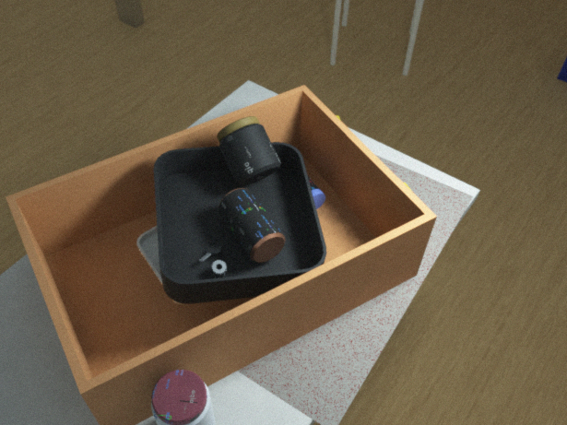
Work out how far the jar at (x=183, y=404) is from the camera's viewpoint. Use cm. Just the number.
77.7

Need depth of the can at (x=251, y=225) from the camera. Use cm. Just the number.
93.6

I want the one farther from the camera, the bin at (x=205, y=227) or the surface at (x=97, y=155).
surface at (x=97, y=155)

